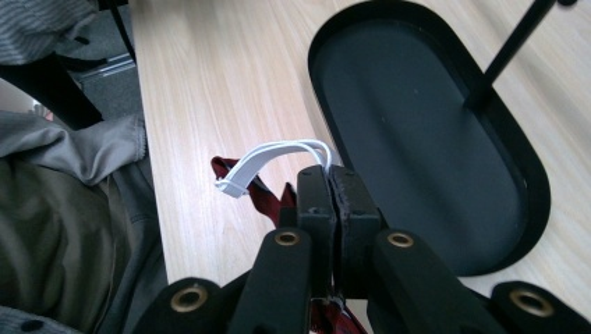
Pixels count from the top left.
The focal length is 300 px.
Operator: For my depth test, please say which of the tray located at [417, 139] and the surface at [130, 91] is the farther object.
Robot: surface at [130, 91]
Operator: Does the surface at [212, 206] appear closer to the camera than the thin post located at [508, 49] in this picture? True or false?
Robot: false
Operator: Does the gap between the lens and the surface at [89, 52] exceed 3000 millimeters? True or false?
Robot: false
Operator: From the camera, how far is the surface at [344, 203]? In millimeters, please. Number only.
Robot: 81
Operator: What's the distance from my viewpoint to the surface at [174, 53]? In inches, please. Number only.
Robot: 15.3
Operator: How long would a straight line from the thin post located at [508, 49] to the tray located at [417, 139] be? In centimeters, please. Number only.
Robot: 10.4
